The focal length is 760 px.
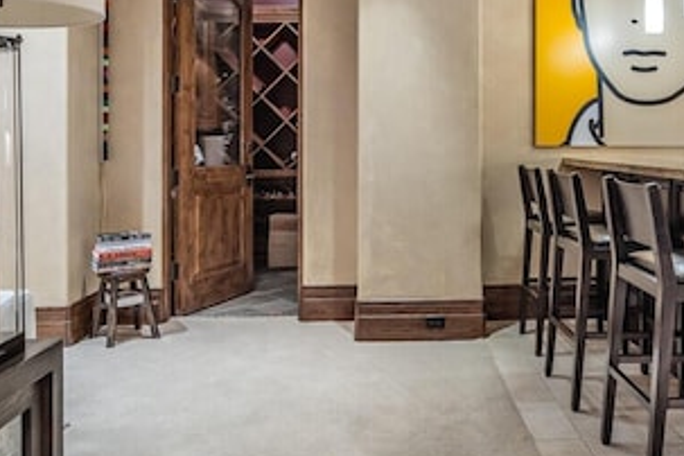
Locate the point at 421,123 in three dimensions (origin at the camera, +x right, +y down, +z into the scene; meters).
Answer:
(0.47, -0.62, 4.40)

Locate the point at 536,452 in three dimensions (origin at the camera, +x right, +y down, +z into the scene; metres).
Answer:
(0.71, 0.81, 2.80)

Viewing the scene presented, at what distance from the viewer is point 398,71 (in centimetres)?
437

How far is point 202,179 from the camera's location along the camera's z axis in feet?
17.5

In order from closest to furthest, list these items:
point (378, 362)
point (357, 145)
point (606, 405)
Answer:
point (606, 405) → point (378, 362) → point (357, 145)

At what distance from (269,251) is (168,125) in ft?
7.23

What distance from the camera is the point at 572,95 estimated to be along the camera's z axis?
4739 millimetres

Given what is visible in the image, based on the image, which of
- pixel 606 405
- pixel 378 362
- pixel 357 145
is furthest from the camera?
pixel 357 145

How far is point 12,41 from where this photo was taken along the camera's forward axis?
6.64ft

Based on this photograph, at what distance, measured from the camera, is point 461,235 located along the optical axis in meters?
4.47

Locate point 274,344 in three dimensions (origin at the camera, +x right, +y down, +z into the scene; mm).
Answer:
(-363, 642, 4486)

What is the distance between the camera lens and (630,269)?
8.59 ft

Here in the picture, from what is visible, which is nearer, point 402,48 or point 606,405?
point 606,405

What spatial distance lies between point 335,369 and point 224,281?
1.87m

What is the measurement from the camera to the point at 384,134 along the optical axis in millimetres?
4421

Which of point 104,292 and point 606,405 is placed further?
point 104,292

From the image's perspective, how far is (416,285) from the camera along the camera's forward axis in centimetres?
451

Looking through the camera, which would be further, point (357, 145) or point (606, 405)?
point (357, 145)

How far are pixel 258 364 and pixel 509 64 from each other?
2411 millimetres

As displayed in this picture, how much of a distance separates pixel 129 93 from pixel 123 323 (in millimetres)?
1456

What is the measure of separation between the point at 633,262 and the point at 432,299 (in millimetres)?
1932

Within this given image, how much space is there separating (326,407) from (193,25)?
9.54 feet

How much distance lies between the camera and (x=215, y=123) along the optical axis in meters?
5.61
